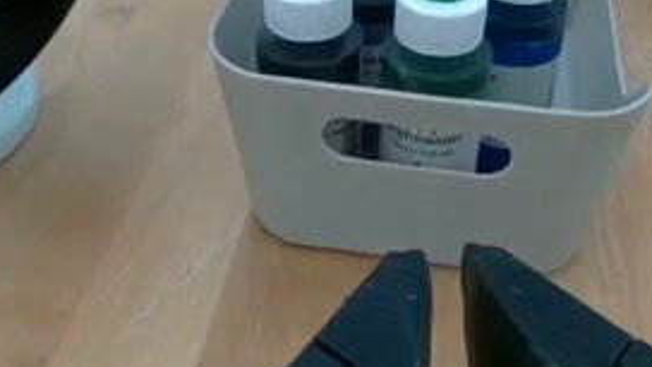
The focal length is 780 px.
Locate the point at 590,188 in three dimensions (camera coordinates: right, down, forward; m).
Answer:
(0.080, 0.001, 0.230)

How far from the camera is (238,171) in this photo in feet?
1.004

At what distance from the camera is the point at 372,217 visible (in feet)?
0.837

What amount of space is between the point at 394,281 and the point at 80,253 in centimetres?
20.7

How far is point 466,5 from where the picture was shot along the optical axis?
212 millimetres

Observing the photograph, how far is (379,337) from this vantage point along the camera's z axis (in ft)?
0.253

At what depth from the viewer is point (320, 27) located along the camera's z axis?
22.3 centimetres

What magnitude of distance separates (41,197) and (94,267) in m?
0.044

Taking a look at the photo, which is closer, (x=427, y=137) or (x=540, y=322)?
(x=540, y=322)

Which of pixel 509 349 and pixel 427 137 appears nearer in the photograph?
pixel 509 349

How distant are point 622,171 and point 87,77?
0.233m

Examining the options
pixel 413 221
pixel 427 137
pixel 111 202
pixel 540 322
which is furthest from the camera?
pixel 111 202

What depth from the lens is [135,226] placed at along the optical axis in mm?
286

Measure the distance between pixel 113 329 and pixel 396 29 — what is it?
13.0 centimetres

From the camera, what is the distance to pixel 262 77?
21.7 centimetres

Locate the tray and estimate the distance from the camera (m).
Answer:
(310,111), 0.223 m

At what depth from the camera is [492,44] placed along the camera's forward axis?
9.15 inches

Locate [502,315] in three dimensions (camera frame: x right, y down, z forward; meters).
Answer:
(0.019, 0.014, 0.085)
